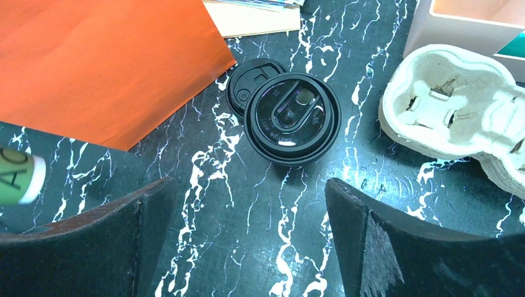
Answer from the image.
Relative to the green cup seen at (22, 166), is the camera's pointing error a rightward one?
yes

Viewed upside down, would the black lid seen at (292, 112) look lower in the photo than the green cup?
yes

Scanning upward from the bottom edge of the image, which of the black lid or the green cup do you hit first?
the green cup

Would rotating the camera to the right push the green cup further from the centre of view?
yes

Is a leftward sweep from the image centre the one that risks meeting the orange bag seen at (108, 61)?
yes

